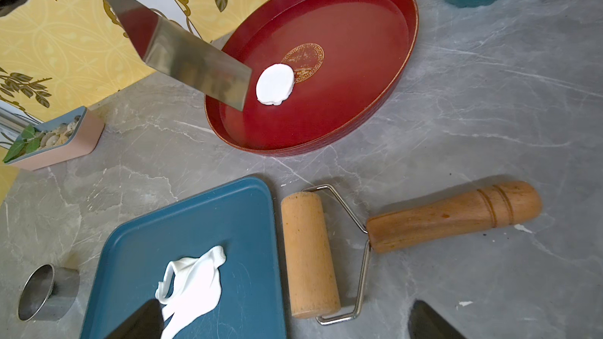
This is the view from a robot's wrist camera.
Question: camera view, up or down, to get the fingers pointed at the round red tray near column 362, row 8
Tell me briefly.
Answer: Looks like up.

Question: In the eye-in-hand camera, how far vertically is the small flat white dumpling wrapper near column 275, row 84 from the gripper's approach line? Tell me briefly.
Answer: Jog 0.023 m up.

Question: Would the gripper have to move left or right to meet the round red tray near column 362, row 8? Tell me briefly.
Answer: Looks like right.

Question: How far forward is the round red tray near column 362, row 8, measured from the fingertips along where the gripper points? Tell me briefly.
Answer: The round red tray near column 362, row 8: 0.358 m.

Question: left or right of the gripper, the small flat white dumpling wrapper near column 275, row 84? Tell me briefly.
Answer: It's left for the small flat white dumpling wrapper near column 275, row 84.

